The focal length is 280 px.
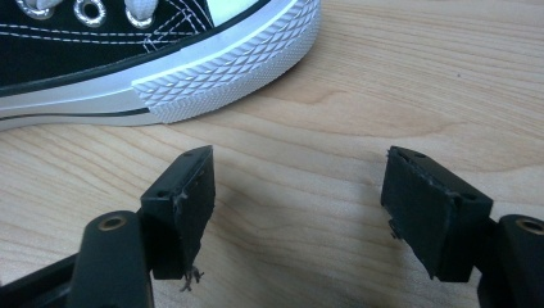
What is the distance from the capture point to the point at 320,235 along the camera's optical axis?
4.02 inches

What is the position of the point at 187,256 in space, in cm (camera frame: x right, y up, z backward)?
(-2.1, -2.6, -7.1)

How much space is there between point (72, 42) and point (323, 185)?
0.109 m

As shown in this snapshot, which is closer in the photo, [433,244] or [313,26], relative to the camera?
[433,244]

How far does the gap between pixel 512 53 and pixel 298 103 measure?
0.380ft

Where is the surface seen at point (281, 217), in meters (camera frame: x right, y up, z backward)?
(0.004, -0.024, -0.107)

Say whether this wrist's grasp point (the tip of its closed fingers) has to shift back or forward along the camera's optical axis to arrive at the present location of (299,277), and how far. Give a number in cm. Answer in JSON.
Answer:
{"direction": "back", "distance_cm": 1.7}

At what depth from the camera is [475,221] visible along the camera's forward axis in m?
0.063

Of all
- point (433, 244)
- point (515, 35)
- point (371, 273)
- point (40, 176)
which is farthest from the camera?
point (515, 35)

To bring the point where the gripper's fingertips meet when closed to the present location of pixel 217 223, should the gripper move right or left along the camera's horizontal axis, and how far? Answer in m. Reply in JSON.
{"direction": "left", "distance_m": 0.030}

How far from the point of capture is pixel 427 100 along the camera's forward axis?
0.131 metres

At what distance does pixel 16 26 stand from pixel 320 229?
13.1 centimetres

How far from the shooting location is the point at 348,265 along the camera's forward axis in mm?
96

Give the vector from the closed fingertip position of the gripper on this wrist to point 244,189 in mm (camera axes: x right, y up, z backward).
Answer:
(-20, -8, -1)

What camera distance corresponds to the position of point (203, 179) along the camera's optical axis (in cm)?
8.4

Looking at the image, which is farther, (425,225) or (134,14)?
(134,14)

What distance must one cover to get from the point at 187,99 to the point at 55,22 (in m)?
0.052

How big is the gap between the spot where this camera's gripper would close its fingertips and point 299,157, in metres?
0.009

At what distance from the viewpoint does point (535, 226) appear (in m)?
0.061

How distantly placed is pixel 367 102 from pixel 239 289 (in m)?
0.098

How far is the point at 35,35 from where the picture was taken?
10.0cm

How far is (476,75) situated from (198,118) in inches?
5.48

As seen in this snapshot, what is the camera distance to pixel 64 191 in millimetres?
118

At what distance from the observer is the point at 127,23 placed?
0.333ft

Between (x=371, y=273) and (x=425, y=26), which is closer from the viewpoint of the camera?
(x=371, y=273)

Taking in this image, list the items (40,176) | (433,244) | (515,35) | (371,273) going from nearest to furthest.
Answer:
(433,244) → (371,273) → (40,176) → (515,35)

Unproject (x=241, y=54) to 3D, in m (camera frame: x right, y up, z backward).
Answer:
(-0.011, 0.038, -0.107)
